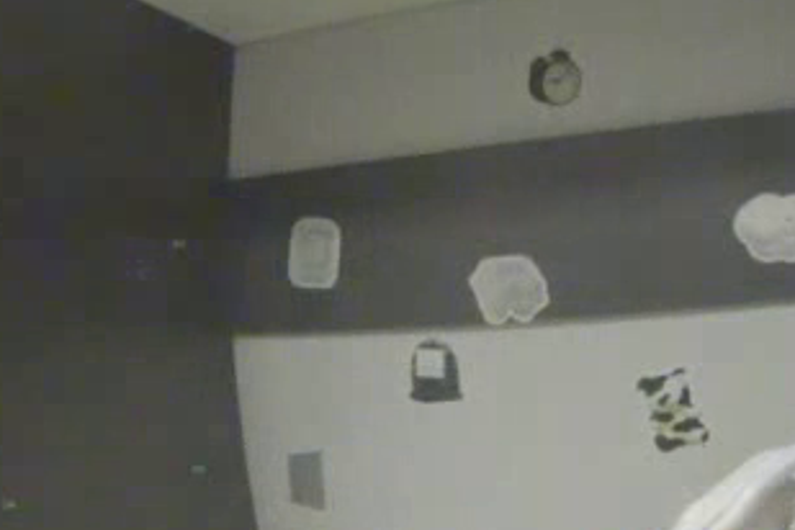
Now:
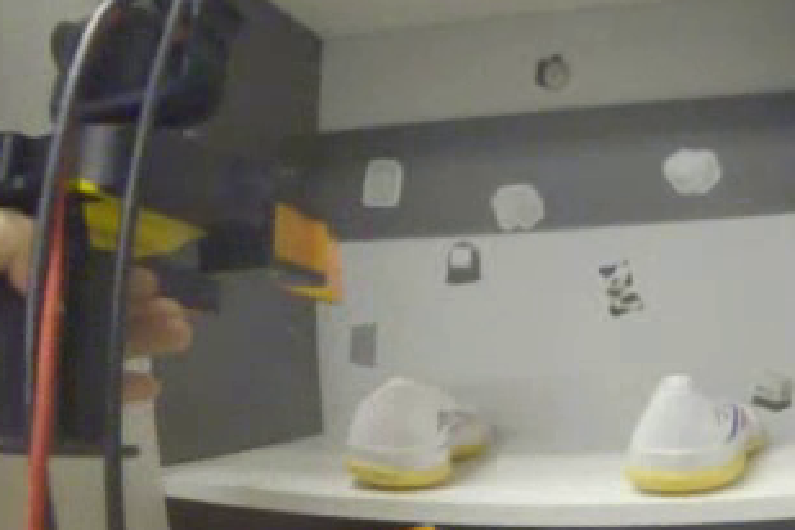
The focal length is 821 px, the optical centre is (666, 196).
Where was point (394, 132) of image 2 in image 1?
[331, 177]
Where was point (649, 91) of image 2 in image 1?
[705, 102]
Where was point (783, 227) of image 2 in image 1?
out of view
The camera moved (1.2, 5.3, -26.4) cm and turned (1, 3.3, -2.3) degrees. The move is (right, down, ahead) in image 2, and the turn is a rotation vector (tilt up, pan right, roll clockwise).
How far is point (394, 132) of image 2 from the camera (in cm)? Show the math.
Match in image 1: (331, 177)
Lens distortion: too large to triangulate
Depth by eye ≈ 74.0 cm
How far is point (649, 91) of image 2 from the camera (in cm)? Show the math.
Match in image 1: (705, 102)
Lens distortion: too large to triangulate
Depth by eye ≈ 72.2 cm
